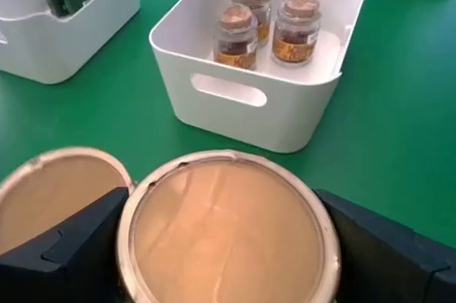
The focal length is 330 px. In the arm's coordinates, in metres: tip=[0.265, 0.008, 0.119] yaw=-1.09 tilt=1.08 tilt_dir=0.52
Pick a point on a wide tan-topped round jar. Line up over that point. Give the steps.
Wide tan-topped round jar: pixel (223, 226)
Going straight down, the gripper lands at: (210, 204)
Gap right in the image ≈ 0.002 m
Gap up in the image ≈ -0.017 m
Image right, in the arm's axes = (cos(yaw), sin(yaw)) = (cos(-1.09), sin(-1.09)) = (0.462, -0.887)
Image up, in the arm's axes = (-sin(yaw), cos(yaw)) = (0.887, 0.462)
Move = gap right × image right + gap up × image up = 0.002 × (0.462, -0.887) + (-0.017) × (0.887, 0.462) = (-0.014, -0.010) m
New position = tip + move = (0.265, 0.008) + (-0.014, -0.010) = (0.251, -0.002) m
Distance to move = √((-0.014)² + (-0.010)²) = 0.017 m
Lined up to begin with (within 0.02 m)? 0.017 < 0.02, so yes
